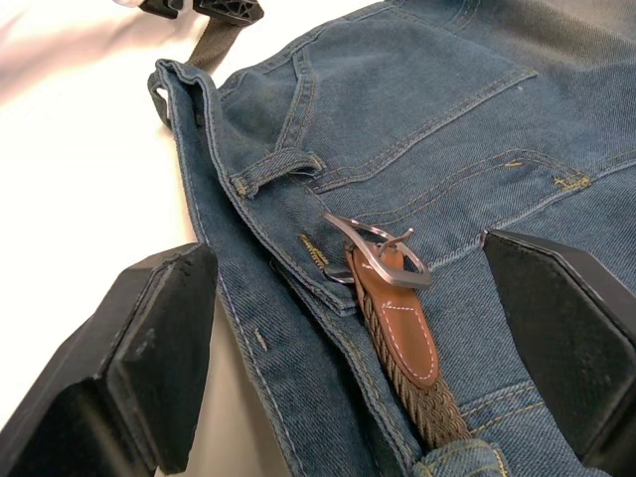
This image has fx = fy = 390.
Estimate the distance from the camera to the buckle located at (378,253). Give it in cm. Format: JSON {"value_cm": 15.7}
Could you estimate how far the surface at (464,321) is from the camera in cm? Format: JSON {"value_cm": 15.3}
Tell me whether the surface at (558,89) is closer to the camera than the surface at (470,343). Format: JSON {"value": false}
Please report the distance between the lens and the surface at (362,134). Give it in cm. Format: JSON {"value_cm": 23.0}
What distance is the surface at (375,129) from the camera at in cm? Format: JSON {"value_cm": 23.3}
